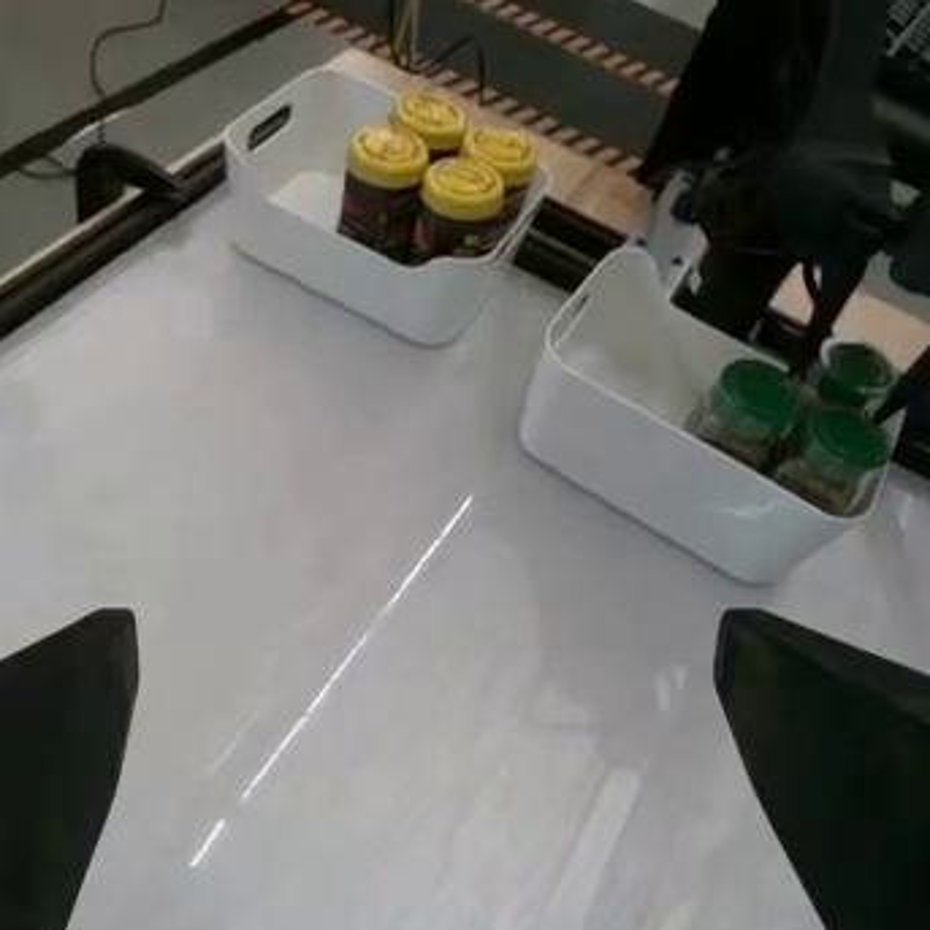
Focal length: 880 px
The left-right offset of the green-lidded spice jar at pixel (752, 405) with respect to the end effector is 192 mm right.
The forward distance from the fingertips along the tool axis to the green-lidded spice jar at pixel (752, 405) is 337 mm.
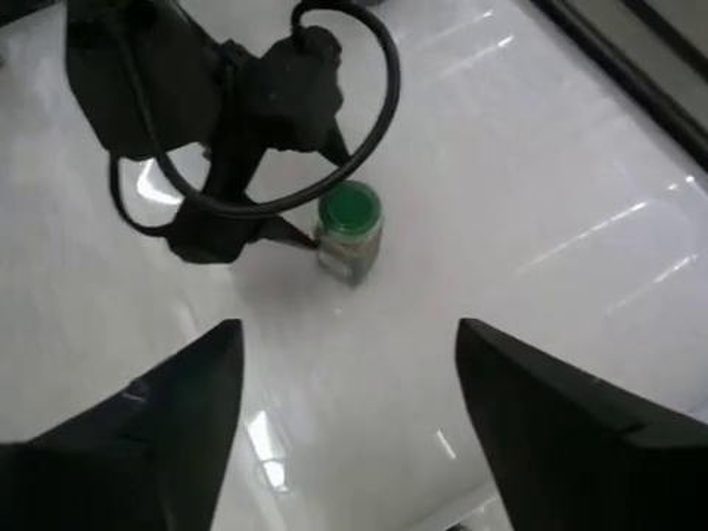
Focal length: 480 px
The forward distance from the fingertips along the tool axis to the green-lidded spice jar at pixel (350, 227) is 224 mm.
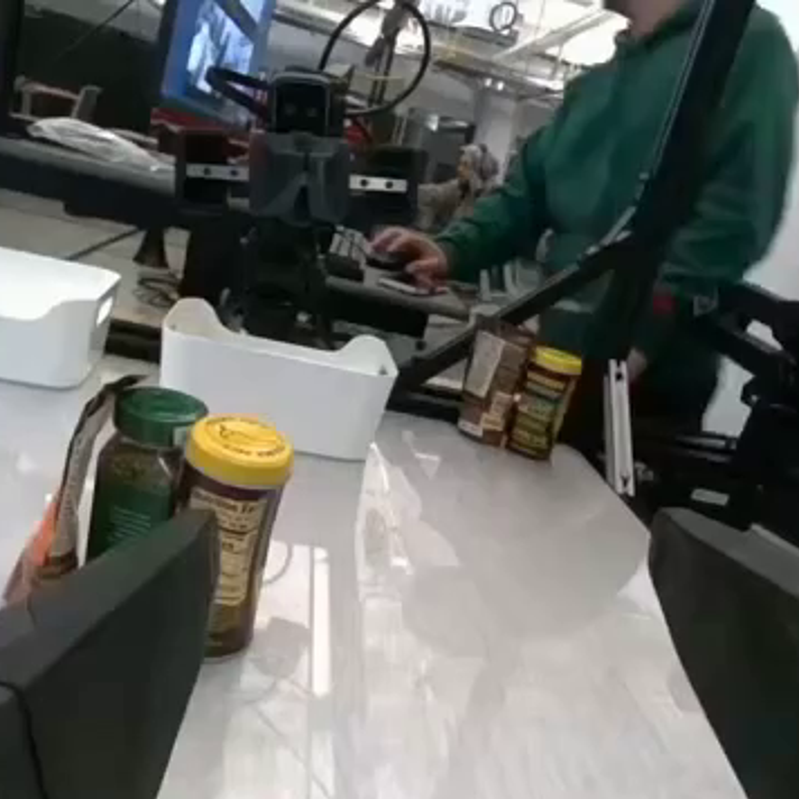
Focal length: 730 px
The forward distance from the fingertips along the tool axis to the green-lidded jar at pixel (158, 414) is 224 mm.
